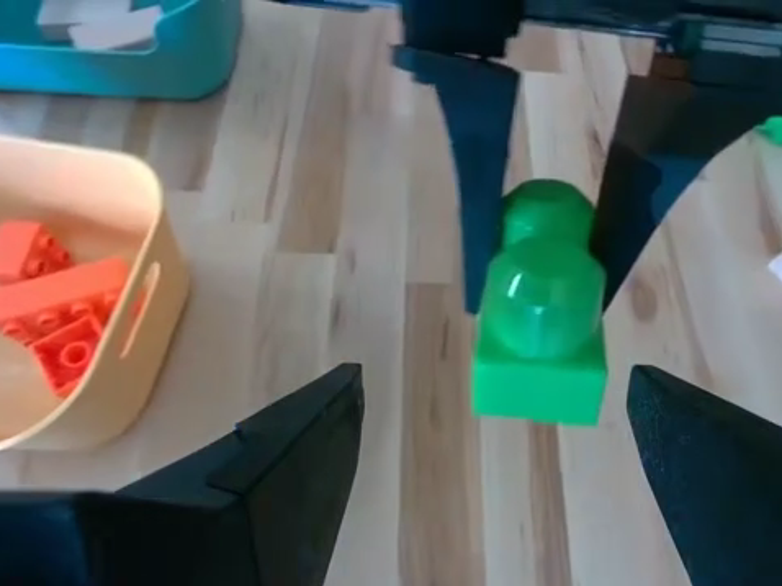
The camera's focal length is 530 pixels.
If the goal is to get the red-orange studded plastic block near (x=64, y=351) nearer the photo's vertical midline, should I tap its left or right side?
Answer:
left
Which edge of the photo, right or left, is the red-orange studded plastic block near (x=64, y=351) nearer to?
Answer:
left
